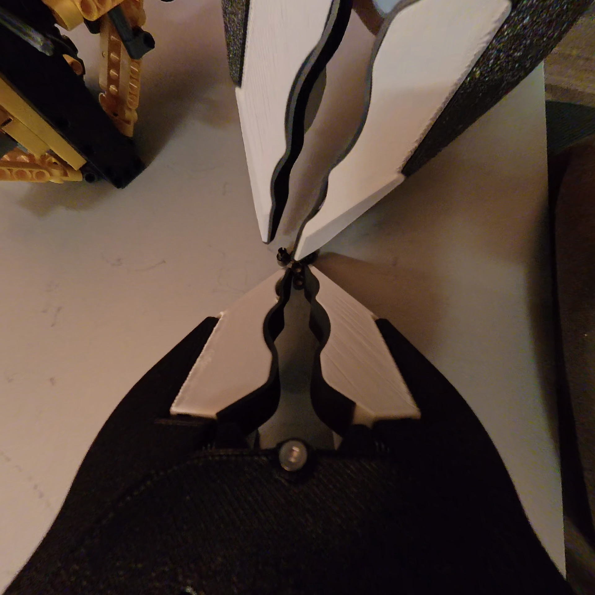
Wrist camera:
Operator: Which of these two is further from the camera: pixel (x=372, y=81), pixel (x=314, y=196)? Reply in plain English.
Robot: Pixel (x=314, y=196), it's more distant.
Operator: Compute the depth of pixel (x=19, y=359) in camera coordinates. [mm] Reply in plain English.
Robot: Estimated at 137 mm.
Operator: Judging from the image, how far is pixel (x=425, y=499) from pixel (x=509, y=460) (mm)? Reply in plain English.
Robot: It comes to 137 mm.
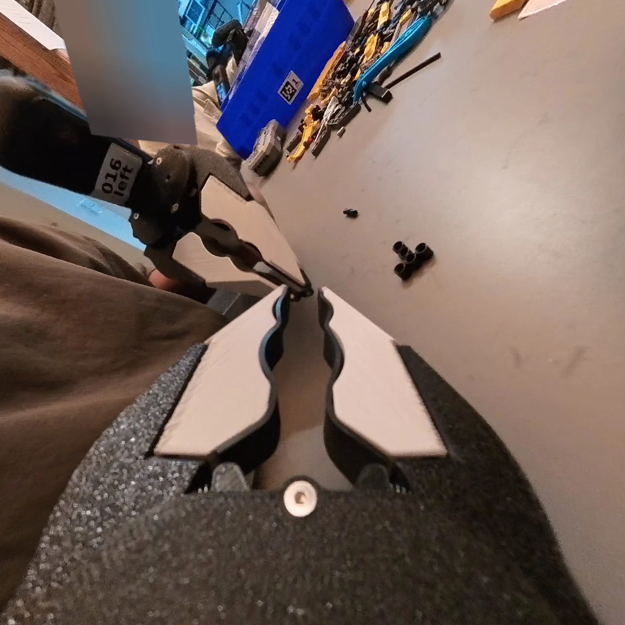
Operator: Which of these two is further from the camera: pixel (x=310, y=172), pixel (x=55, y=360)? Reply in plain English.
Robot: Pixel (x=310, y=172), it's more distant.
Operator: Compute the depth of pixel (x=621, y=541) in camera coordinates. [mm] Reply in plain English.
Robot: Estimated at 79 mm.
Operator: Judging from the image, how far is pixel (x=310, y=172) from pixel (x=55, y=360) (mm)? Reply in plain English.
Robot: It comes to 324 mm.
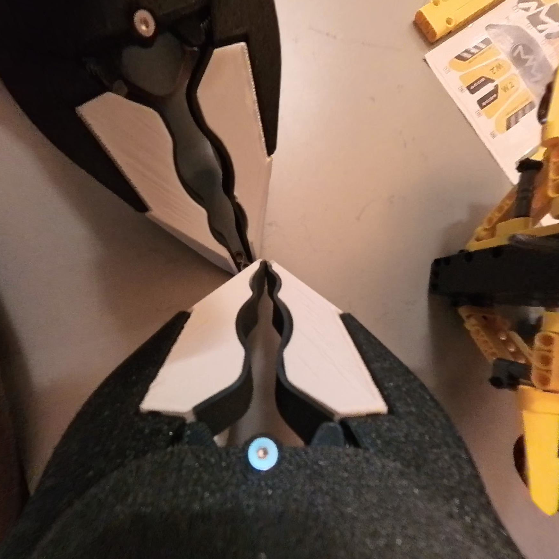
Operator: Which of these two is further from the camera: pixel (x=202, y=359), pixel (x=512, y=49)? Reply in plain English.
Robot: Pixel (x=512, y=49), it's more distant.
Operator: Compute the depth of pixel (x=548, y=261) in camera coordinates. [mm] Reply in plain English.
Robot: Estimated at 115 mm.
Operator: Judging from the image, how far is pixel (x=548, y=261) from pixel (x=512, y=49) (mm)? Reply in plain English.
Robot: It comes to 192 mm.
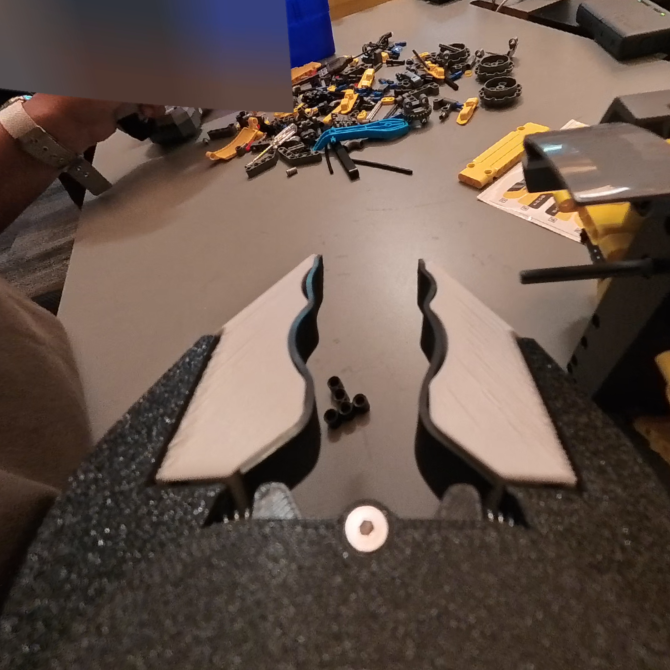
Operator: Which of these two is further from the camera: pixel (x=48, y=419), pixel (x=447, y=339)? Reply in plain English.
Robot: Pixel (x=48, y=419), it's more distant.
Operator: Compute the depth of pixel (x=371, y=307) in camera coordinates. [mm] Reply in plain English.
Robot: Estimated at 227 mm.
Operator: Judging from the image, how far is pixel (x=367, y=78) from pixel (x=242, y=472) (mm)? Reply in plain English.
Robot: It comes to 472 mm.
